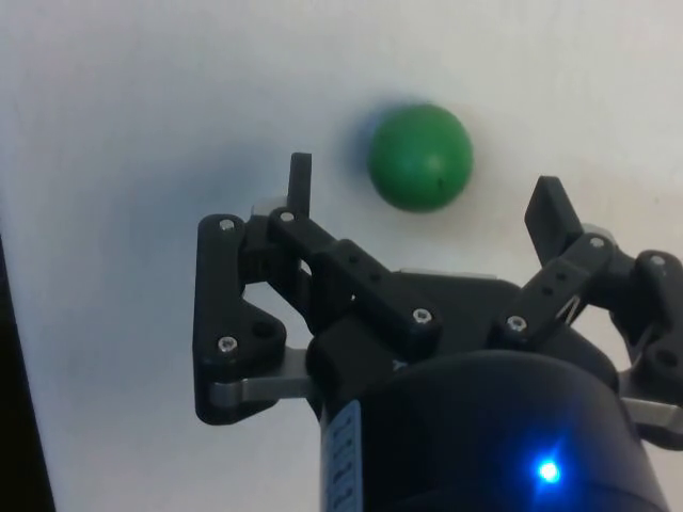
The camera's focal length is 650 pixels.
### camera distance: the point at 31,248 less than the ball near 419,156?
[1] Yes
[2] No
2

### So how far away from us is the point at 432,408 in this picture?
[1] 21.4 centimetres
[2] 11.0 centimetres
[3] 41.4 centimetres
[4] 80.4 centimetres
2

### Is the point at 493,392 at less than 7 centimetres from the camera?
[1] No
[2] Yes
1

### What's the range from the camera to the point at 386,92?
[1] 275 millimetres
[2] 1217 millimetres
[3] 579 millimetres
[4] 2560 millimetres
1

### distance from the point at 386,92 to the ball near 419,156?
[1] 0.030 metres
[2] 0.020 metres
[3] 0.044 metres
3

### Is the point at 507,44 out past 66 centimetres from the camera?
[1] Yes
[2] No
2

